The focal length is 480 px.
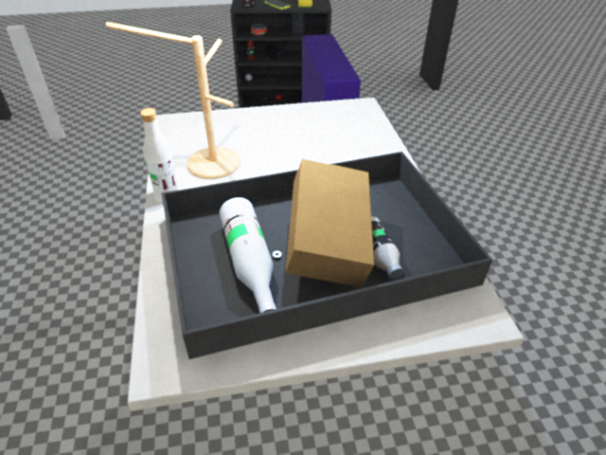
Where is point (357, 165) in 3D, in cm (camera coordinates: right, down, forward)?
(13.6, -15.5, 119.5)

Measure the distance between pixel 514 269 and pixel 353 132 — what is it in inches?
47.20

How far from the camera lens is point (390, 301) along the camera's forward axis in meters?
0.923

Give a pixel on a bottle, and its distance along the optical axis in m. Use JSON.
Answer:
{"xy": [157, 156], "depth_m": 1.082}

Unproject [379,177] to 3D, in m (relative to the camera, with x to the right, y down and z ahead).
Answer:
(0.198, -0.129, 1.244)

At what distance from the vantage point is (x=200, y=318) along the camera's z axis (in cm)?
91.4

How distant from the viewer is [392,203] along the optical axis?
1174 mm

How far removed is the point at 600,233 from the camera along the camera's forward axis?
2.354 m

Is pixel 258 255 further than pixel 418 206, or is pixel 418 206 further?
pixel 418 206

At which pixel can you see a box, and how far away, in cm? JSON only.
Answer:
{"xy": [330, 224], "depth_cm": 92.6}

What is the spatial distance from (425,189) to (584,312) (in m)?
1.319

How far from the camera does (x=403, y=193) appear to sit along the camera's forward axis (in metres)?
1.203

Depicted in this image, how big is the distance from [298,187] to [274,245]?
158 mm

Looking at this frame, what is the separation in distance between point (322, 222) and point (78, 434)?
125.3cm

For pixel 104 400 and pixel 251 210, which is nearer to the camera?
pixel 251 210

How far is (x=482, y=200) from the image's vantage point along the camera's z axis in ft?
8.326

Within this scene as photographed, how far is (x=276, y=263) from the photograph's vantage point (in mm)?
1020

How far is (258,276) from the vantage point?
0.915 metres

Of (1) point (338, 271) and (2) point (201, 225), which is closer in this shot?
(1) point (338, 271)
